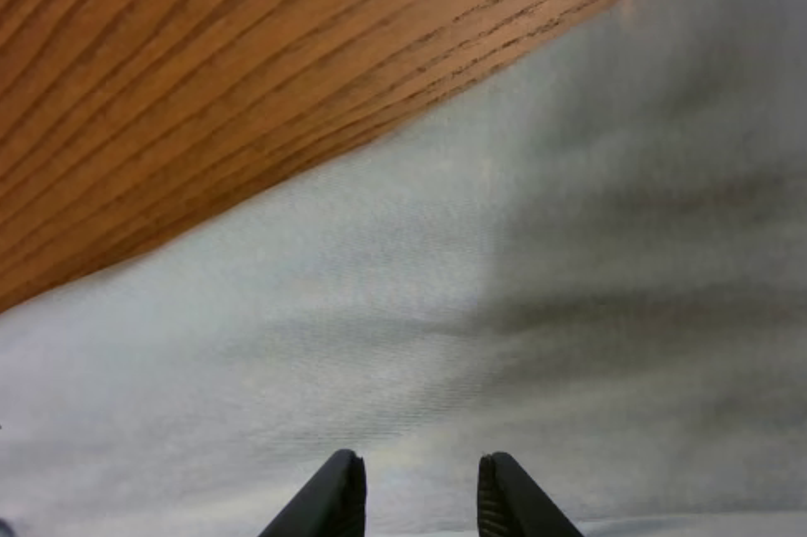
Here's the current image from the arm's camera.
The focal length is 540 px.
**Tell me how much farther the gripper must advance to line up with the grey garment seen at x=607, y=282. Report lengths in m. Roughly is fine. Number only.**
0.06

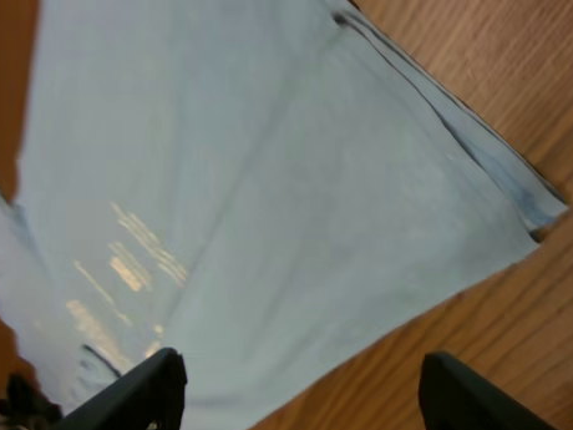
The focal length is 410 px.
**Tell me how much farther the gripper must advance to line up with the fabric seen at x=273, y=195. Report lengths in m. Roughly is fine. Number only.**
0.18

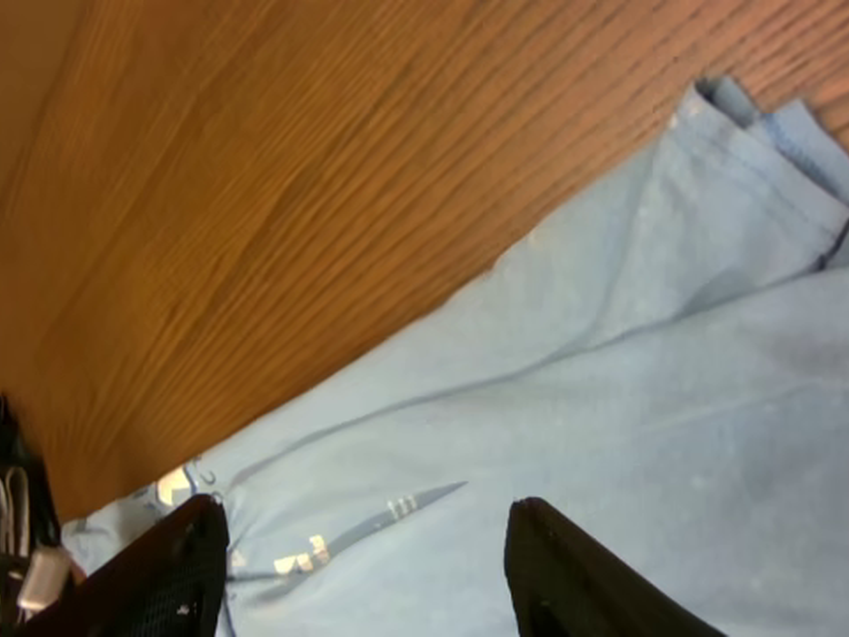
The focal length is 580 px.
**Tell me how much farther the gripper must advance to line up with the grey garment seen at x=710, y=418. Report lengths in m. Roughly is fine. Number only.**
0.12

